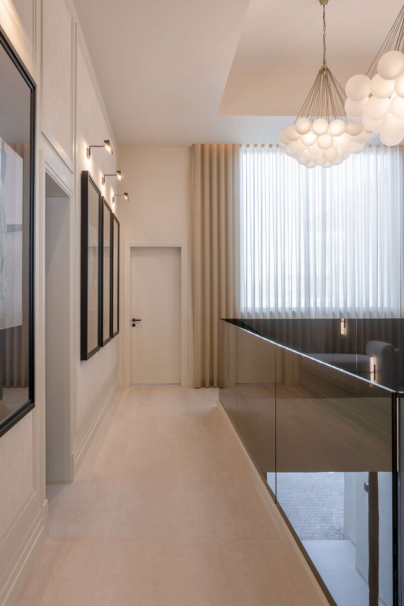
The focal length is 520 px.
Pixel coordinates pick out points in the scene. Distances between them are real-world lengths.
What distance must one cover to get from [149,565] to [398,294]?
6144 millimetres

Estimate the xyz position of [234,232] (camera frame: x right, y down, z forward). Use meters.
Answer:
(0.45, -0.97, 7.43)

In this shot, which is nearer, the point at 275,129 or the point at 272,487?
the point at 272,487

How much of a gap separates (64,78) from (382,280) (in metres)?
5.49

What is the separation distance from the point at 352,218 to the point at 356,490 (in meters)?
6.34

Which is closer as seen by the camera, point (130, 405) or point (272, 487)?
point (272, 487)

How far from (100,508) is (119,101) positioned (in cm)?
447

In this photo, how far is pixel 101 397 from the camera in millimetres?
5101

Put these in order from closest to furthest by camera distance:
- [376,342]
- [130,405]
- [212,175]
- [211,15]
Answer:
[211,15] → [376,342] → [130,405] → [212,175]

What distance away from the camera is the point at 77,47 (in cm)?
401

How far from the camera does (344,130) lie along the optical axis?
4253 mm

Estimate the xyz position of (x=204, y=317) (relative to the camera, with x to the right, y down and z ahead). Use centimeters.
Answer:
(3, 23, 731)

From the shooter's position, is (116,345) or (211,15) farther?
(116,345)

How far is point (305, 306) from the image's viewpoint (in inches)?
293

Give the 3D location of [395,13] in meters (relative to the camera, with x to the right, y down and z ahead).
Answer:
(1.78, -2.66, 5.07)

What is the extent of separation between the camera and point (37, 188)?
253 cm

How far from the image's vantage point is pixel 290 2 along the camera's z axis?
4.83 meters

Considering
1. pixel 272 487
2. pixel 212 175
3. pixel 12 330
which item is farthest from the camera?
pixel 212 175

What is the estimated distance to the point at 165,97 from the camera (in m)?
5.81

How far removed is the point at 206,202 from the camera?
7.38 meters

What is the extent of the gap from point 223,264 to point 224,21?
353 cm

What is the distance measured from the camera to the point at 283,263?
749cm

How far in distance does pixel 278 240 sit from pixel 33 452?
5638 millimetres
